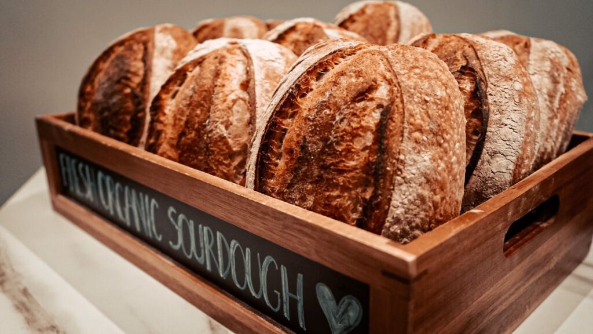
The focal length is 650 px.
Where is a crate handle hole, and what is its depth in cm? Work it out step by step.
Pixel: (530, 225)
Opposite edges: (502, 250), (559, 198)
Size in pixels = √((559 − 502)² + (250 − 198)²) = 77 px
Real size ≈ 6.2 cm
Depth = focal length × real size ÷ size in pixels = 650 × 6.2 ÷ 77 = 52.3 cm
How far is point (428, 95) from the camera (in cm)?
44.3
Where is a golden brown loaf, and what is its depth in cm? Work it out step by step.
Pixel: (365, 138)
Opposite edges: (264, 120), (463, 158)
Size in pixels = √((463 − 264)² + (158 − 120)²) = 203 px
Real size ≈ 14.0 cm
Depth = focal length × real size ÷ size in pixels = 650 × 14.0 ÷ 203 = 44.8 cm
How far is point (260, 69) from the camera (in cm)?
57.2
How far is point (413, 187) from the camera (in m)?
0.43
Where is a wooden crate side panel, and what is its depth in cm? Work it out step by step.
Pixel: (245, 209)
Opposite edges: (38, 122), (412, 273)
Size in pixels = √((412 − 38)² + (273 − 122)²) = 403 px
Real size ≈ 28.2 cm
Depth = focal length × real size ÷ size in pixels = 650 × 28.2 ÷ 403 = 45.5 cm
